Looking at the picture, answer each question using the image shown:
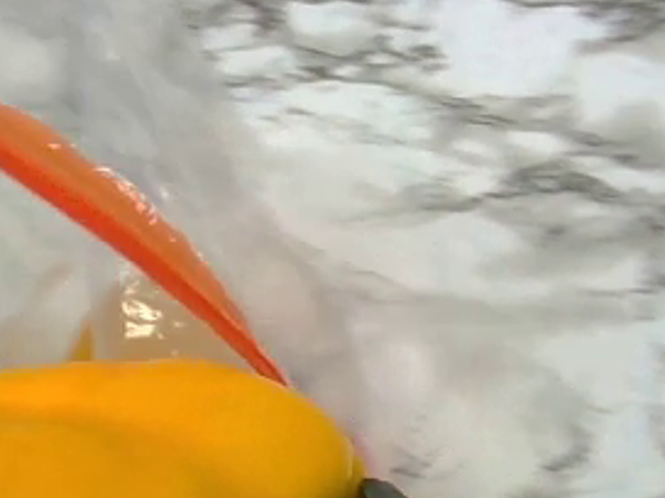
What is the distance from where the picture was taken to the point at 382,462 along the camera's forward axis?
0.368 metres

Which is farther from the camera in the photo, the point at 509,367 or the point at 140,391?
the point at 509,367

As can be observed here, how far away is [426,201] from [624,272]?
76 millimetres

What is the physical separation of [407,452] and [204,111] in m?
0.164

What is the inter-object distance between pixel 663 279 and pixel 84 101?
24.4 cm

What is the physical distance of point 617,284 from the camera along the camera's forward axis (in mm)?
371

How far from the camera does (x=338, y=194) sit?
0.394m

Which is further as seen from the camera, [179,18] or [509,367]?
[179,18]

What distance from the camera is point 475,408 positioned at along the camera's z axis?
0.368m

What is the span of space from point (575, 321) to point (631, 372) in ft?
0.087

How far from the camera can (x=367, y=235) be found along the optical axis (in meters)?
0.389

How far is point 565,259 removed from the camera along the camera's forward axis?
376mm

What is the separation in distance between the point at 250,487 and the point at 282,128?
0.294 metres

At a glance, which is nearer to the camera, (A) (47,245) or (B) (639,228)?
(B) (639,228)

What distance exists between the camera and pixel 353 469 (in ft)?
0.454

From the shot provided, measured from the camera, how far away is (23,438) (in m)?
0.121

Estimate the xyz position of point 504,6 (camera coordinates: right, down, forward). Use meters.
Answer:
(0.064, -0.092, 0.401)

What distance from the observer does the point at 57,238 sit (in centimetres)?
40.7

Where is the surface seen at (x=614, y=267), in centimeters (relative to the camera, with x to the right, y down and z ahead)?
(10.1, 0.8, 37.3)

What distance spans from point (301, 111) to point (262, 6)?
0.050m

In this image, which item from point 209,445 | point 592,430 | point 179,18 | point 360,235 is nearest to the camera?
point 209,445

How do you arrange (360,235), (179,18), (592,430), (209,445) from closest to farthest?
(209,445), (592,430), (360,235), (179,18)

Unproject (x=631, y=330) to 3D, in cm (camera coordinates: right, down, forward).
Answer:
(10.6, 3.1, 36.7)
